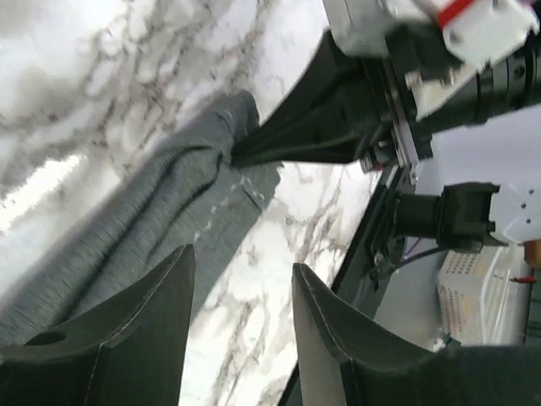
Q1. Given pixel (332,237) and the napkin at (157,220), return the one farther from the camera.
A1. pixel (332,237)

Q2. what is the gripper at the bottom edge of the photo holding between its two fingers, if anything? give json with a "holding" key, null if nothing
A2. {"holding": null}

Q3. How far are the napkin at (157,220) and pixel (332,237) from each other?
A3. 26.3 centimetres

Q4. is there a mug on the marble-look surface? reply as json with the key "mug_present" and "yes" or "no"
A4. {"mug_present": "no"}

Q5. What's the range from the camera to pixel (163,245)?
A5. 24.0 centimetres

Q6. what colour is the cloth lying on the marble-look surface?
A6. dark grey

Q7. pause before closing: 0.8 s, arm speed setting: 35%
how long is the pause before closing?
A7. the pause before closing is 0.8 s.

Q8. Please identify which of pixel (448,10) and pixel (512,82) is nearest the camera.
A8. pixel (448,10)

